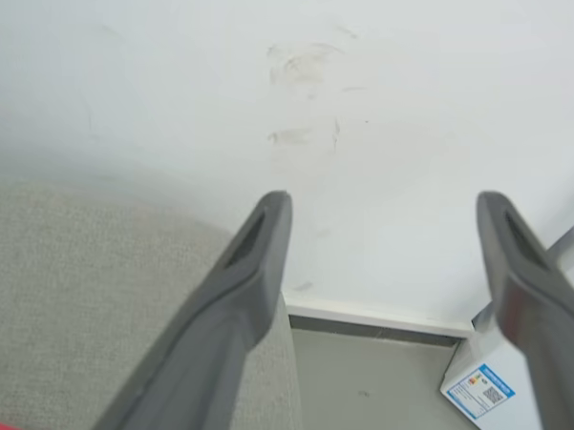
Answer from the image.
Can you estimate how far the spot at x=537, y=290 is from the spot at x=62, y=414, in millimetres?
=> 289 millimetres.
Let me know the depth of the spot at x=154, y=302. (Unit: millimetres)
=> 372 millimetres.
Which of these is closer to the viewer: the spot at x=251, y=186 or the spot at x=62, y=414?
=> The spot at x=62, y=414.
closer one? the spot at x=197, y=127 / the spot at x=537, y=290
=> The spot at x=537, y=290.
Tell me the distance from the viewpoint to the spot at x=254, y=167. (Unit: millimetres)
=> 559 millimetres.
